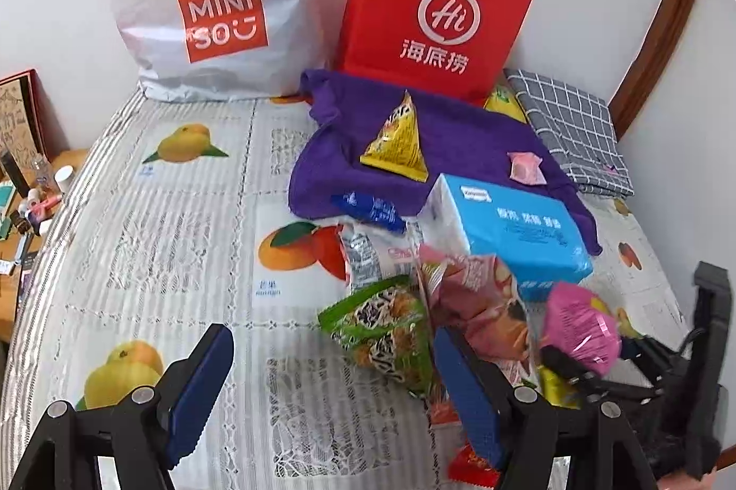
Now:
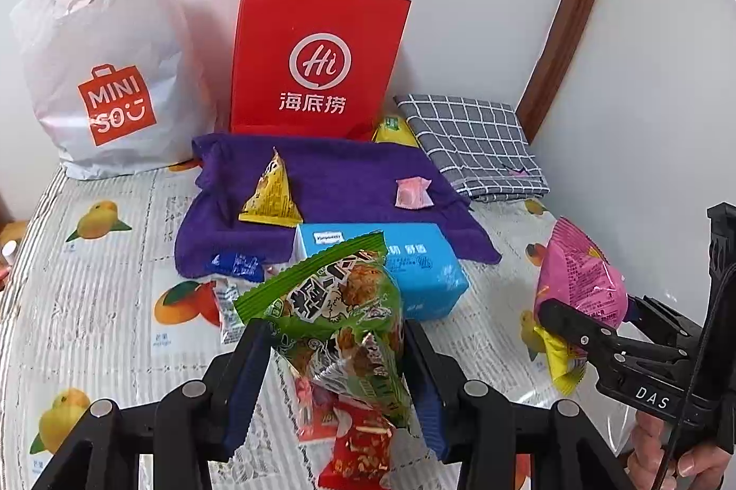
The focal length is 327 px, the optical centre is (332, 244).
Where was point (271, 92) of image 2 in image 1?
[393, 37]
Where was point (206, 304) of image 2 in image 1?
[327, 251]
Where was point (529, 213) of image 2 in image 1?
[617, 212]
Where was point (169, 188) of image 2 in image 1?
[273, 119]
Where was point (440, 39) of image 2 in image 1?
[551, 21]
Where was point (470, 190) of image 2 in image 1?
[575, 176]
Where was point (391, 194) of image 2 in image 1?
[504, 166]
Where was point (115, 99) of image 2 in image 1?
[221, 13]
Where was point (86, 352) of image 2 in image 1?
[161, 296]
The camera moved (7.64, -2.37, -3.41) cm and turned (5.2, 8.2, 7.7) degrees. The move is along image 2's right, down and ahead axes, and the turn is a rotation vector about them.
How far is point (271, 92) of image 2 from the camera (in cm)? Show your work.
Same point in image 1: (393, 37)
Lens distortion: too large to triangulate
Depth by eye ~ 40.5 cm
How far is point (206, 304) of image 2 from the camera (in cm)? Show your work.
Same point in image 1: (327, 251)
Lens distortion: too large to triangulate
Depth by eye ~ 27.7 cm
